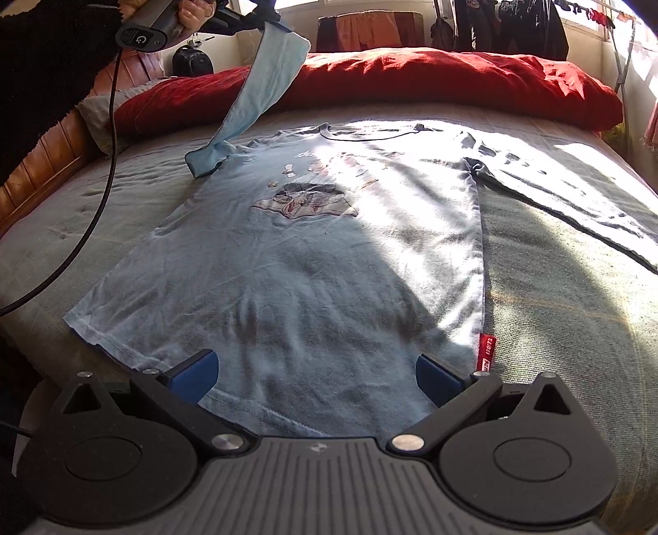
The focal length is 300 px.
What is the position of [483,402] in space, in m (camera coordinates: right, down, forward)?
(0.045, 0.032, 0.070)

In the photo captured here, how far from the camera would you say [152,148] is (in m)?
0.795

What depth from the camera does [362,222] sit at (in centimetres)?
28.0

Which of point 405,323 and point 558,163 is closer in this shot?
point 405,323

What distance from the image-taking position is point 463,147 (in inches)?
15.16

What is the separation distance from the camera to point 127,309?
0.251 metres

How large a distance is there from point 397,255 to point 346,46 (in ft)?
6.045

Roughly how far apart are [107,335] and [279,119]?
26.18 inches

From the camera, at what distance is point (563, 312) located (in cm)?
17.5

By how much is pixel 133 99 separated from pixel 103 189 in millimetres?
796

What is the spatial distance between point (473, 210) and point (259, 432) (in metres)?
0.263

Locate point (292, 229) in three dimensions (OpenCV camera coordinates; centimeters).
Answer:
(-2.5, -5.2, 29.4)

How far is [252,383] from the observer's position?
0.599 feet

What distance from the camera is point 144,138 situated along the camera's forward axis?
980 mm

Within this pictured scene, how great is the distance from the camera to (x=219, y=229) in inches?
12.60

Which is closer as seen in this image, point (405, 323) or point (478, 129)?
point (405, 323)

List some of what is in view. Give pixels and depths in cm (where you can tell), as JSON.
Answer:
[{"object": "handle butt", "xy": [142, 40]}, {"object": "red duvet roll", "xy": [432, 78], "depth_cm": 59.0}, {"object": "bed", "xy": [576, 321], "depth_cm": 16.7}]
